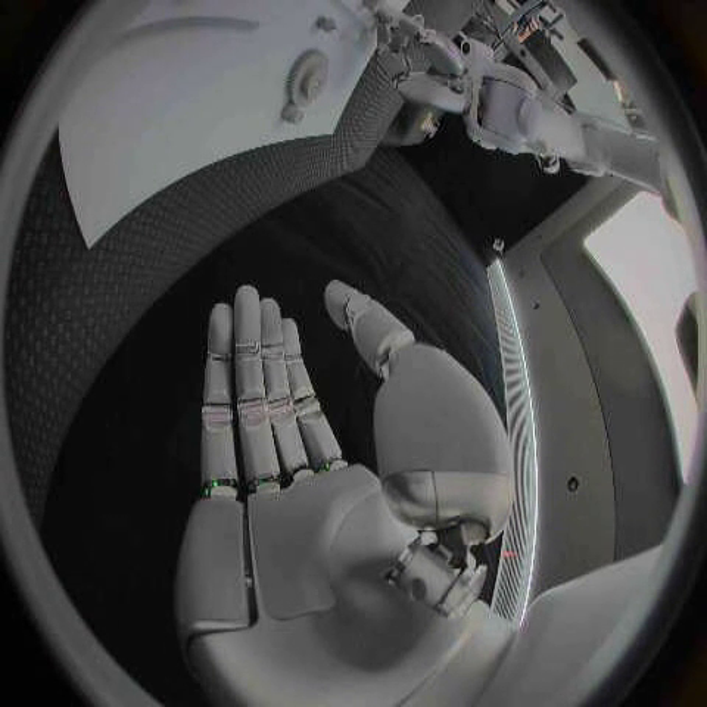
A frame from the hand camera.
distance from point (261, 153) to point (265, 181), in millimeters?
About 55 mm.
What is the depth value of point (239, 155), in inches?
About 6.3 in.
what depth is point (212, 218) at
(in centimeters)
About 19.2 cm.
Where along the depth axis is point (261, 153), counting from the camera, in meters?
About 0.189 m.
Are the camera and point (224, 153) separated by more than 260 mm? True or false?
False.
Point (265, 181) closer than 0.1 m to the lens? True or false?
False.
